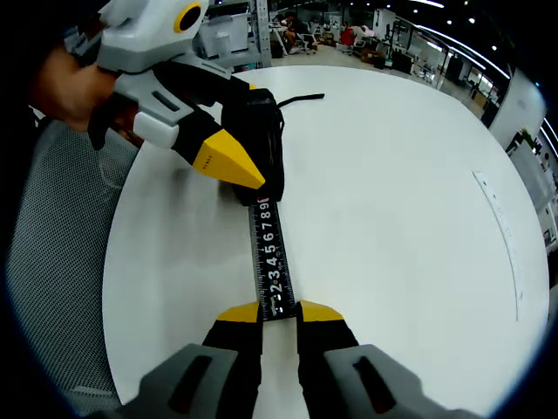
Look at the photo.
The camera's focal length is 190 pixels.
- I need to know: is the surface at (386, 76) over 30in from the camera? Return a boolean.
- false
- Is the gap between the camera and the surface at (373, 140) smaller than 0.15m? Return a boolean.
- false
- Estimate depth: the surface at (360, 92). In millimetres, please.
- Depth: 291mm.
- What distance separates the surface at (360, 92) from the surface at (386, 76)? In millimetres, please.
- Best guess: 267mm.
